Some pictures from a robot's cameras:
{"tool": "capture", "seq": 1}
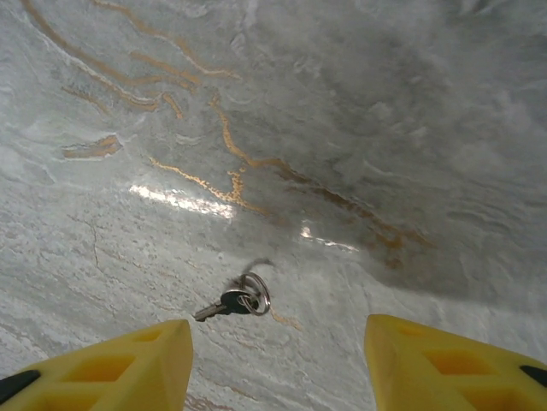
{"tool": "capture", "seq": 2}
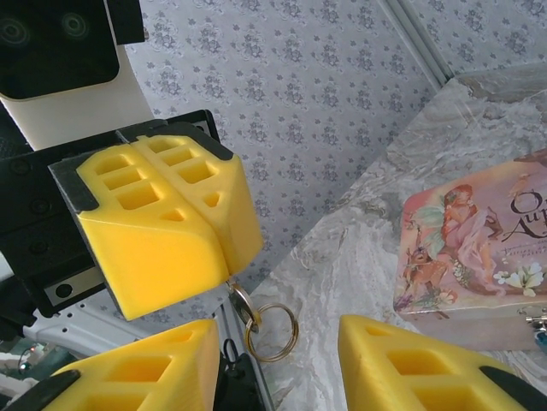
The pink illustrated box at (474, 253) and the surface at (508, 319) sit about 3 inches from each other.
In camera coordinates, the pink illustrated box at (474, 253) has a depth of 13 inches.
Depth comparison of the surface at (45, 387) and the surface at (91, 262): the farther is the surface at (91, 262).
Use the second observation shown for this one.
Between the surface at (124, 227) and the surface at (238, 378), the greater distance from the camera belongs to the surface at (238, 378).
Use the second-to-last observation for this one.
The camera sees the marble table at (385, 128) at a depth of 4 inches.
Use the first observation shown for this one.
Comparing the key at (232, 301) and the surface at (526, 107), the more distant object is the key at (232, 301).
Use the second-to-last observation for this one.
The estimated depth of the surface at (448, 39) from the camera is 3 inches.
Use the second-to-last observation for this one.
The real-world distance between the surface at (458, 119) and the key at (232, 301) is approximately 4 inches.
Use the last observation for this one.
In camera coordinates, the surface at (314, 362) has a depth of 19 inches.
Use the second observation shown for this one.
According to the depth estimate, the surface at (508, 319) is 11 inches from the camera.
